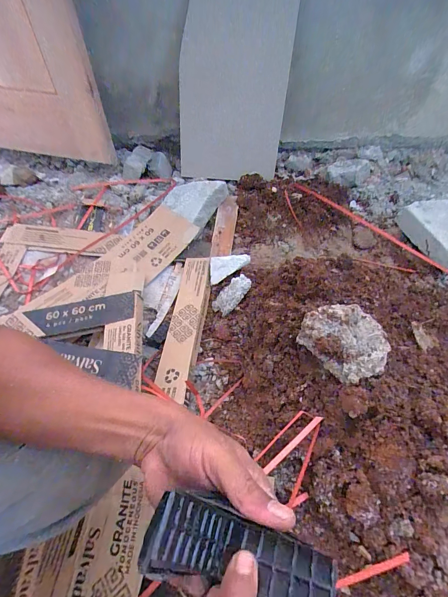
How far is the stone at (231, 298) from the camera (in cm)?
74.8
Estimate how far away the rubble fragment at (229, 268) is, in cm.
81.4
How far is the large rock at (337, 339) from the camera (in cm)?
53.8
